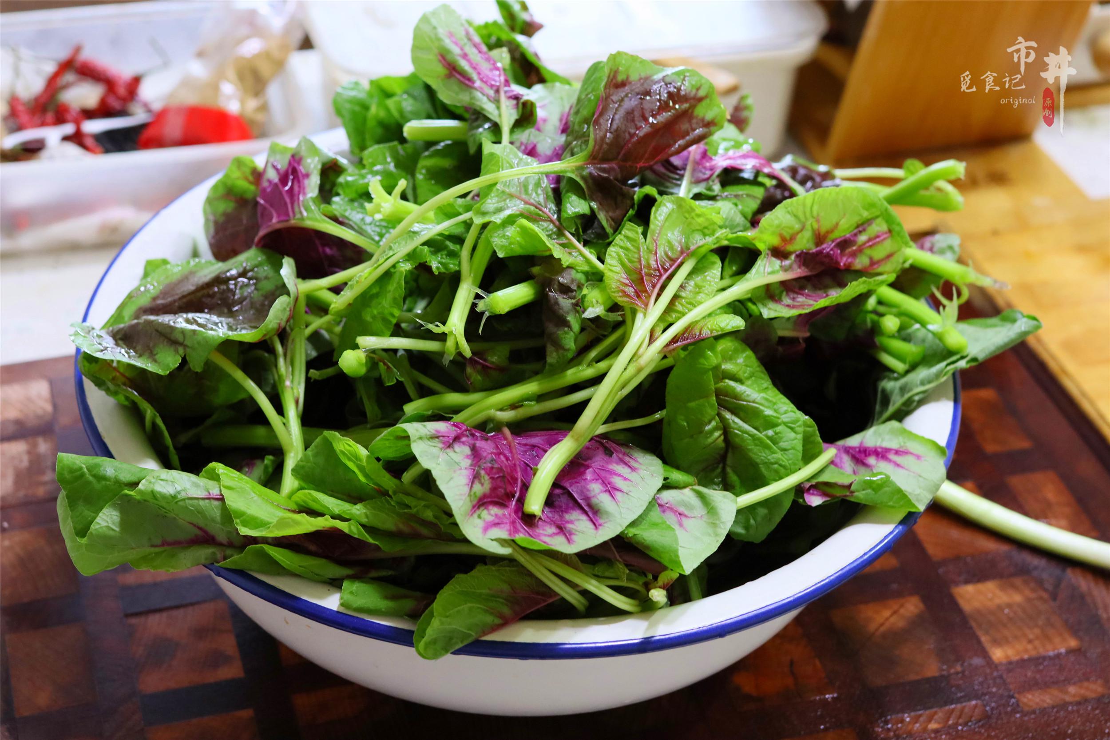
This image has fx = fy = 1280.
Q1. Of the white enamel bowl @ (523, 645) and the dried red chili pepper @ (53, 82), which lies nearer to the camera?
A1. the white enamel bowl

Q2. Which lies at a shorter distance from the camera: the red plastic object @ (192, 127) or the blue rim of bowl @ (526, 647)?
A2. the blue rim of bowl

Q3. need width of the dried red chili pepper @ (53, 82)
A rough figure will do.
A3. 9 millimetres

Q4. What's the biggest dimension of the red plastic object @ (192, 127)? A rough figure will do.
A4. 64 millimetres

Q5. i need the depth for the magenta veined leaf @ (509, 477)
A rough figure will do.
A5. 393 millimetres

